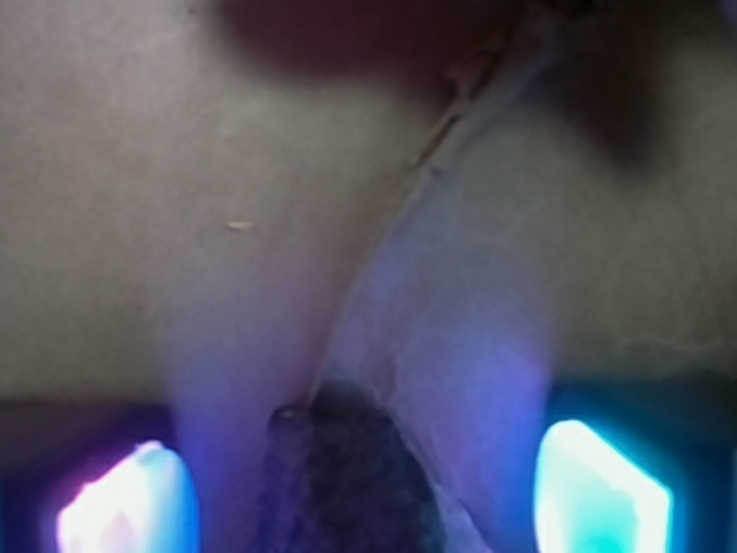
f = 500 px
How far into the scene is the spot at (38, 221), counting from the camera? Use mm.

49 millimeters

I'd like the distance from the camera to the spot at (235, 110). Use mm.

50 millimeters

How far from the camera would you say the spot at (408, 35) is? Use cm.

5.0 centimeters

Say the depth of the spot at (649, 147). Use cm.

5.4 centimeters

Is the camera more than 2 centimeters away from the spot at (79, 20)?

yes

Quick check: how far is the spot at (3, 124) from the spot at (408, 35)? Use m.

0.042 meters

